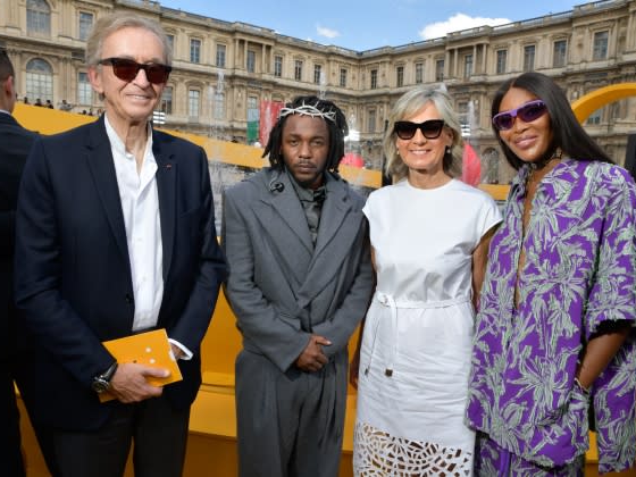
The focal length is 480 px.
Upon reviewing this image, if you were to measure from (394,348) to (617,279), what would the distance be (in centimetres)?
60

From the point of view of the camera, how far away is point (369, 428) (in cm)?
148

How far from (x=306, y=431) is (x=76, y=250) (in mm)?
867

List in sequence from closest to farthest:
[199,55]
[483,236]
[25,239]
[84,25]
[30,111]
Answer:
[25,239] < [483,236] < [30,111] < [84,25] < [199,55]

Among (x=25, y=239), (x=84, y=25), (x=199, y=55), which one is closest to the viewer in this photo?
(x=25, y=239)

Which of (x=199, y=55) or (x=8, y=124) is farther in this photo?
(x=199, y=55)

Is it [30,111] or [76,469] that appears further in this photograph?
[30,111]

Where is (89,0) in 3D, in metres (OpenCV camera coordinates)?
(-14.14, -14.70, 29.66)

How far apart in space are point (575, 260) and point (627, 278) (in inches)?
4.3

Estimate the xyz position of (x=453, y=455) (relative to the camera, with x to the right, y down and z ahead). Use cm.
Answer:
(38, 61, 136)

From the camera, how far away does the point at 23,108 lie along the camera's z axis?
2.86 metres

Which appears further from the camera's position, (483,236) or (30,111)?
(30,111)

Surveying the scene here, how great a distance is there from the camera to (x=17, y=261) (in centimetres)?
114

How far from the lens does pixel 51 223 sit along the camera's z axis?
114 centimetres

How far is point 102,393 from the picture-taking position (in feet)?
3.85

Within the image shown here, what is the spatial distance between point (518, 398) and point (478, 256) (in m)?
0.42

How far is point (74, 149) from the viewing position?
1184 millimetres

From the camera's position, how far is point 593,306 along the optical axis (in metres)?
1.12

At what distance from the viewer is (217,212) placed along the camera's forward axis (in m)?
6.13

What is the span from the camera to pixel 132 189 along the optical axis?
1.25 meters

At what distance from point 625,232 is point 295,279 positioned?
86 cm

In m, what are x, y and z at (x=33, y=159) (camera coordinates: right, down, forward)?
(-0.69, -0.19, 1.16)

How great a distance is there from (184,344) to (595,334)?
3.29 ft
